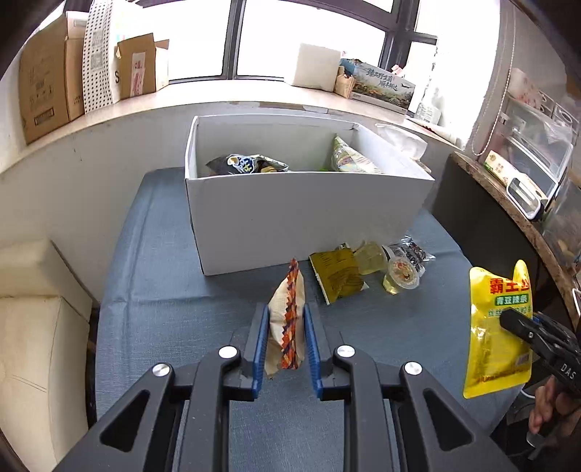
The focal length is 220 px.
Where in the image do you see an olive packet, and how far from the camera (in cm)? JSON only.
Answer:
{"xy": [340, 276], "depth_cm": 22.7}

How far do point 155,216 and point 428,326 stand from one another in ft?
1.323

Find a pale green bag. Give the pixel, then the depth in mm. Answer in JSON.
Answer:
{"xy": [350, 158], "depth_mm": 336}

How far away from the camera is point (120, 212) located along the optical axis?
1.354 feet

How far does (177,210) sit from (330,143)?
28.8 cm

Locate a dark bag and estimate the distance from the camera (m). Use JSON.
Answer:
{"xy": [247, 163], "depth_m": 0.253}

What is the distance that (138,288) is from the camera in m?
0.207

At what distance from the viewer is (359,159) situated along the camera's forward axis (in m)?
0.333

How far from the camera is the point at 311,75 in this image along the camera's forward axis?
0.597 meters

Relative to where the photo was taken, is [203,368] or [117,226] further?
[117,226]

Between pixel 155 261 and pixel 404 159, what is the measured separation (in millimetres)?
363

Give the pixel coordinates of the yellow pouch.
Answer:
(496, 334)

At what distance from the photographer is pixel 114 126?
275 mm

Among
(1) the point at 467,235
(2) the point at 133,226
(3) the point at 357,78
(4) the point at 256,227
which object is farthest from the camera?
(1) the point at 467,235

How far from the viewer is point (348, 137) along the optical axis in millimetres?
371

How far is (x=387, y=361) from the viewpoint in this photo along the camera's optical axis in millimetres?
195

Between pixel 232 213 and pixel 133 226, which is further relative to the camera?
pixel 133 226

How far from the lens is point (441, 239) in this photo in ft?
1.155

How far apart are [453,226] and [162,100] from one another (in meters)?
1.216

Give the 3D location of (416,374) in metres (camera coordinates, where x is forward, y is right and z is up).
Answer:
(0.062, 0.047, -0.044)

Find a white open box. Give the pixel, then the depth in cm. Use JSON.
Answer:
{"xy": [301, 214], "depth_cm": 20.9}

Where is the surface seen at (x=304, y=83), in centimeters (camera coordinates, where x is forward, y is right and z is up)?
(62.0, 6.1, 59.2)
